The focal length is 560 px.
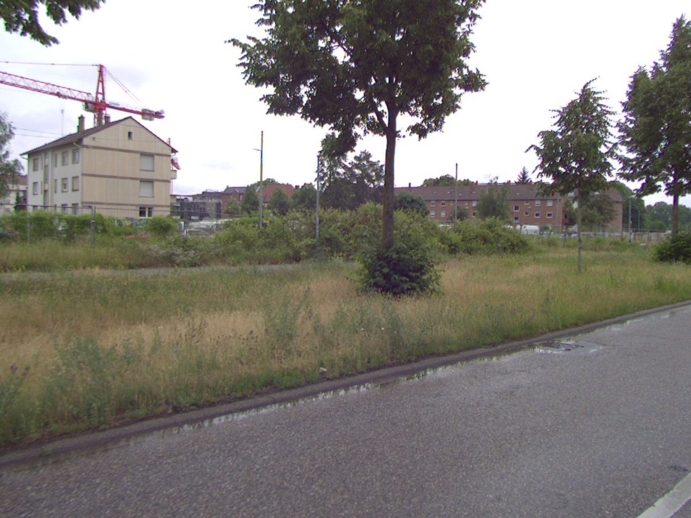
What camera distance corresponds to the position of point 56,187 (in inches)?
2354

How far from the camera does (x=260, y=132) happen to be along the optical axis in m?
44.3

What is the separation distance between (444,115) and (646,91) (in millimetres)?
16417

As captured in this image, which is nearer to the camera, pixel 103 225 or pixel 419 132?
pixel 419 132

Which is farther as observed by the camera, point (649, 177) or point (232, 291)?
point (649, 177)

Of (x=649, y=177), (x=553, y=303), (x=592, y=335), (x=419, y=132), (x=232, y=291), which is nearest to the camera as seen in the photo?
(x=592, y=335)

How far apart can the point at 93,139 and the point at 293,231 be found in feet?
131

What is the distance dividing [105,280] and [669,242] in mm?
24725

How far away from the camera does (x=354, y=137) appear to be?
13878mm

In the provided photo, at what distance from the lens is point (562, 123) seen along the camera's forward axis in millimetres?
20226

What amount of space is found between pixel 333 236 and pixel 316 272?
9.87m

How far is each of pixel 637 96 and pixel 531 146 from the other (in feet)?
30.0

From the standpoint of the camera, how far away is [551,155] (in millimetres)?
19839

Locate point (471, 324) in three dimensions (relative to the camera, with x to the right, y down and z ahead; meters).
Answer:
(1.79, 0.89, 8.24)

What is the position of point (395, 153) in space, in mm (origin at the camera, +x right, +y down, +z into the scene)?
(1156, -2379, 13104)

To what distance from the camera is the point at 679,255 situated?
26.1m

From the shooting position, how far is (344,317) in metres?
8.39

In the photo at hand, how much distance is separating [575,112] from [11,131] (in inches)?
2071

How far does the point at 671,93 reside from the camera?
2454 centimetres

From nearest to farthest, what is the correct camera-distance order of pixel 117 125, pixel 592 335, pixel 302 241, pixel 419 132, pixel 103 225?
pixel 592 335 < pixel 419 132 < pixel 302 241 < pixel 103 225 < pixel 117 125

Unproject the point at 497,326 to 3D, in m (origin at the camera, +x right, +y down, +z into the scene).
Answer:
(2.22, 0.95, 8.53)

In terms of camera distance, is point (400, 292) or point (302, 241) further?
point (302, 241)

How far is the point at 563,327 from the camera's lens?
370 inches
